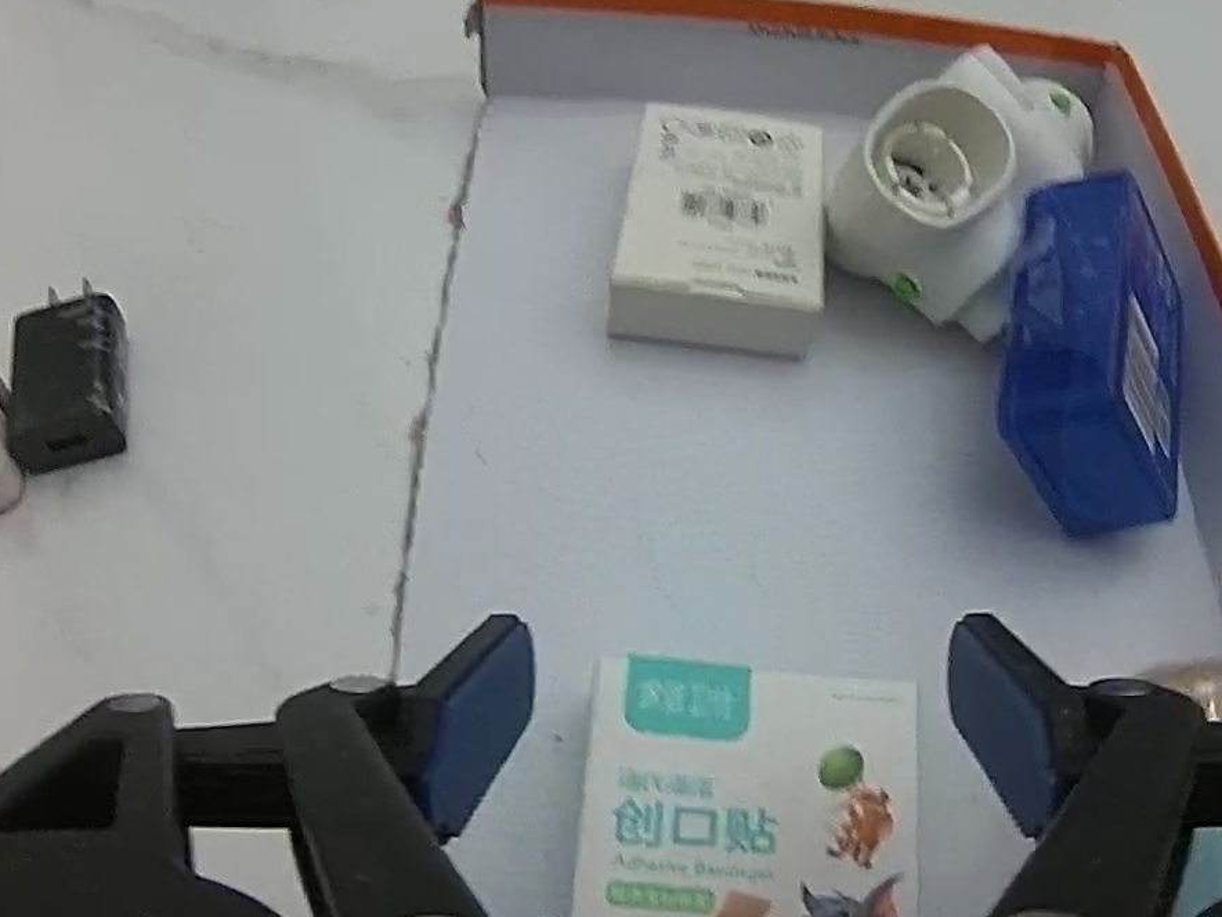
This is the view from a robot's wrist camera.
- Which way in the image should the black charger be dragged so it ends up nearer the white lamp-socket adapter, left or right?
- Right.
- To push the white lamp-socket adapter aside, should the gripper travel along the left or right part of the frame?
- Right.
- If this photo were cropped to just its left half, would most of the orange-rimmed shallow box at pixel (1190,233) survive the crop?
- No.
